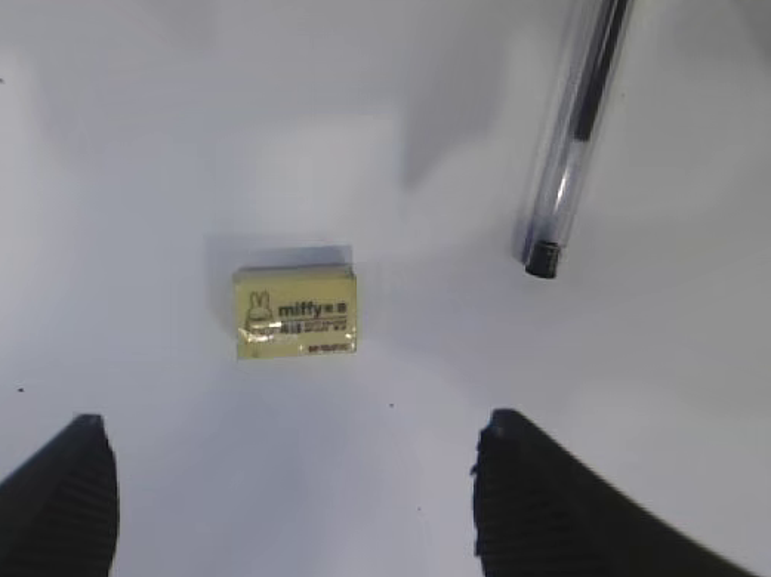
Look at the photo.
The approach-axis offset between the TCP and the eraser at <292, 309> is 6.4 cm.
